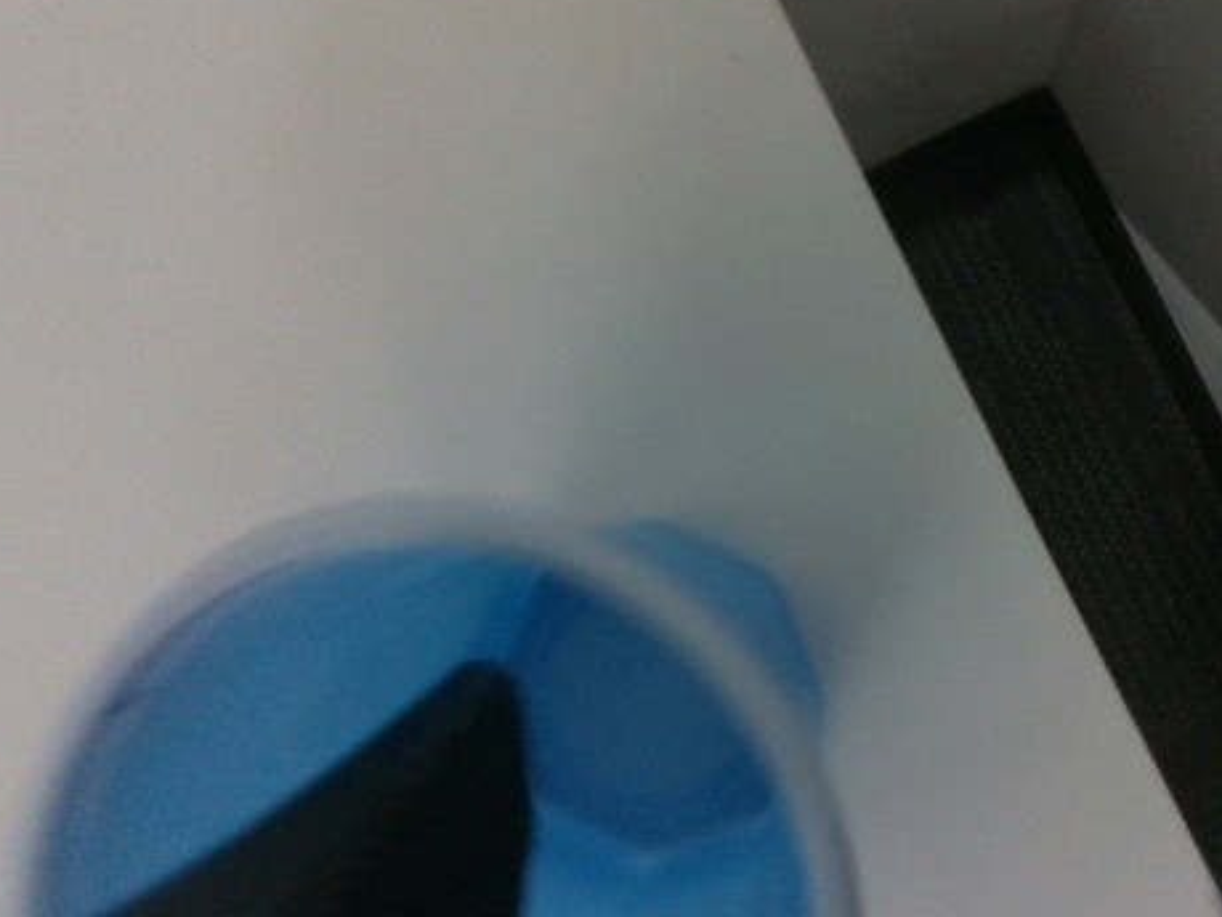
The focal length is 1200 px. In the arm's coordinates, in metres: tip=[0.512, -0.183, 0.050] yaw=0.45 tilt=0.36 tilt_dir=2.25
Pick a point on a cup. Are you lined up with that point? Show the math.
Cup: pixel (357, 657)
Where the gripper would land: (879, 669)
Offset right in the picture: about -0.080 m
Offset up in the picture: about 0.000 m
Picture right, in the arm's axes = (cos(yaw), sin(yaw)) = (cos(0.45), sin(0.45)) = (0.900, 0.435)
Picture up, in the arm's axes = (-sin(yaw), cos(yaw)) = (-0.435, 0.900)
Move = offset right * picture right + offset up * picture up = -0.080 * (0.900, 0.435) + 0.000 * (-0.435, 0.900) = (-0.072, -0.035) m
New position = tip + move = (0.512, -0.183) + (-0.072, -0.035) = (0.440, -0.218) m
Distance to move = sqrt((-0.072)^2 + (-0.035)^2) = 0.080 m
Lined up (within 0.02 m)? 0.080 >= 0.02, so no
